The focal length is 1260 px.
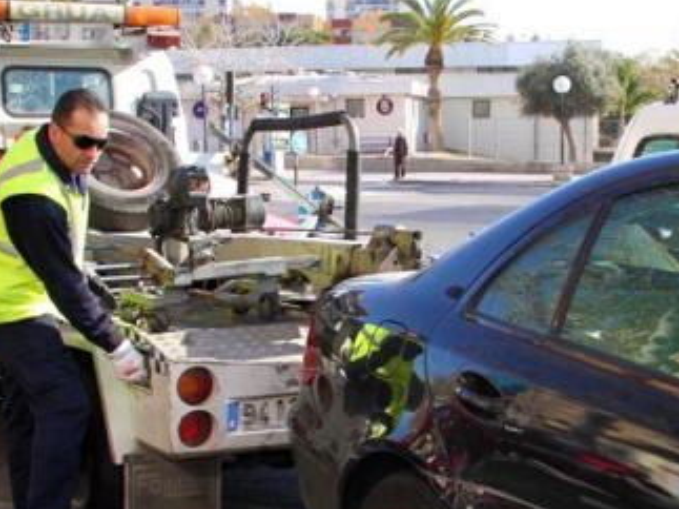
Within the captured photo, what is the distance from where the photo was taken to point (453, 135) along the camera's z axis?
60.6 metres

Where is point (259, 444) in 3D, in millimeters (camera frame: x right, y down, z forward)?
(-306, 730, 4827)

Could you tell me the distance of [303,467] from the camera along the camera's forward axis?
4000 millimetres

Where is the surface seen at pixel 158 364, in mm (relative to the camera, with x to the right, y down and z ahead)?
(-676, 413, 4725)

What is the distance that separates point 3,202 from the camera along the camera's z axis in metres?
4.74

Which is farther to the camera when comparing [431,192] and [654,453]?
[431,192]

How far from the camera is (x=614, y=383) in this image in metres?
2.79

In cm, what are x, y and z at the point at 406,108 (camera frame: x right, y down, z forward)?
(303, -657, 5698)

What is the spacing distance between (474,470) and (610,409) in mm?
491

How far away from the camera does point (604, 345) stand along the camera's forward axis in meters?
2.92

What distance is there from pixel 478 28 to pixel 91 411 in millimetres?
49251

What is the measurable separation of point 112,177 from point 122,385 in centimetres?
276

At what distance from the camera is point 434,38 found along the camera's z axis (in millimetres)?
52221

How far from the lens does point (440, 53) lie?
52575 mm

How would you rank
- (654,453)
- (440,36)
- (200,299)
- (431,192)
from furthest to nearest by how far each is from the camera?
1. (440,36)
2. (431,192)
3. (200,299)
4. (654,453)

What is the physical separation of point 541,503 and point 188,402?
209cm

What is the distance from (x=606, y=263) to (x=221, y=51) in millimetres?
49748

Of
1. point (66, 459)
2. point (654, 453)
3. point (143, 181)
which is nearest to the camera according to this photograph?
point (654, 453)

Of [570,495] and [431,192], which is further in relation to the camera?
[431,192]

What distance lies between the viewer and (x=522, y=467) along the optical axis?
2.95 metres

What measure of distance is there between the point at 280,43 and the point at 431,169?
66.3 ft

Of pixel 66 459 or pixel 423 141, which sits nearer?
pixel 66 459

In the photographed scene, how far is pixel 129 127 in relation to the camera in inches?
298
